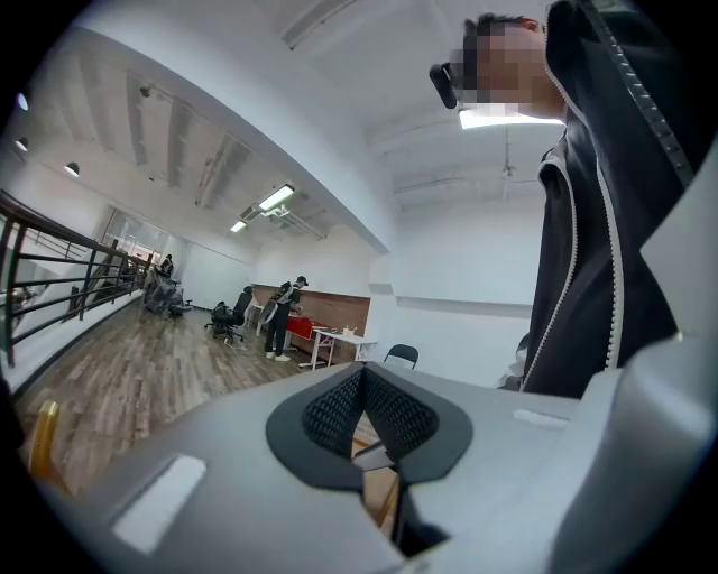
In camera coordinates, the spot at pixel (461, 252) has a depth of 217.2cm.
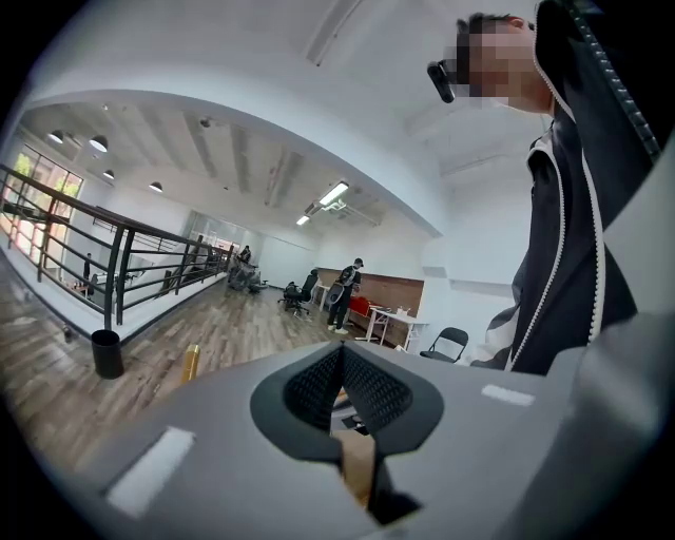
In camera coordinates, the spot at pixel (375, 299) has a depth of 367.8cm.
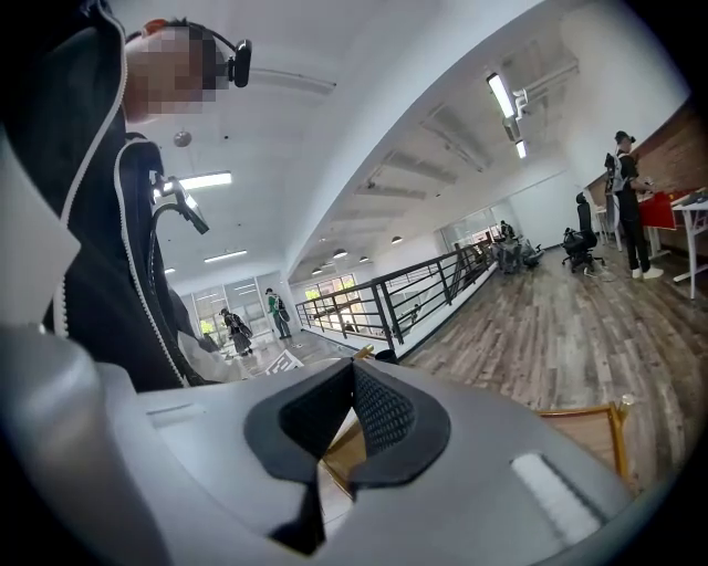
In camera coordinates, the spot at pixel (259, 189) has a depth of 311.6cm.
